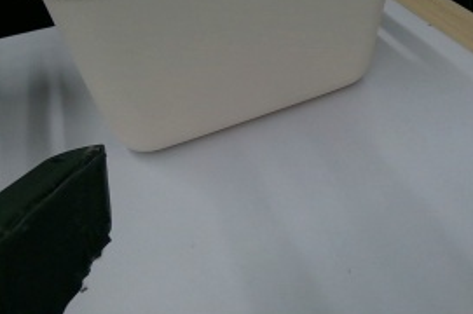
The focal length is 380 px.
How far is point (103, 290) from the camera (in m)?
0.242
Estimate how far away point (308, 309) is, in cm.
22.6
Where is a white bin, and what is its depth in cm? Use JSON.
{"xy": [217, 13], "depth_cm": 24.1}
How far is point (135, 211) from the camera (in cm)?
28.2
